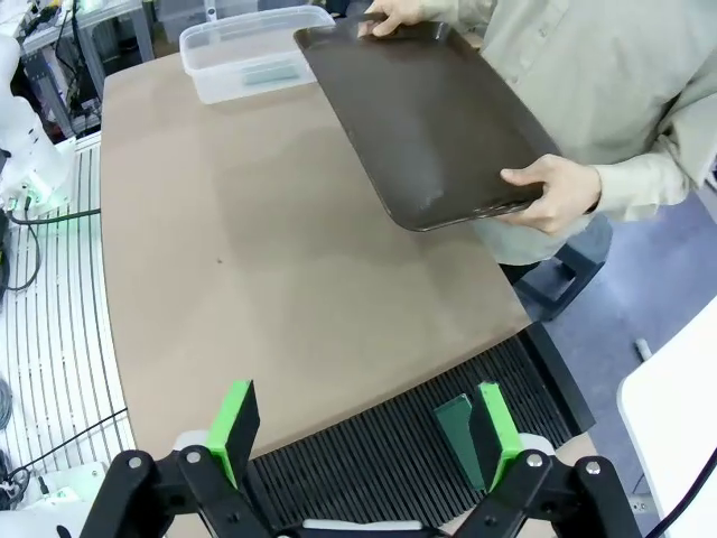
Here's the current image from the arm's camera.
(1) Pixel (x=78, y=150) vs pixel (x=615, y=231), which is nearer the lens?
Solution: pixel (x=78, y=150)
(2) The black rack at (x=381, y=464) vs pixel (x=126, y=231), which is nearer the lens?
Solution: black rack at (x=381, y=464)
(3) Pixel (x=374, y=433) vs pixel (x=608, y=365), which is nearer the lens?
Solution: pixel (x=374, y=433)
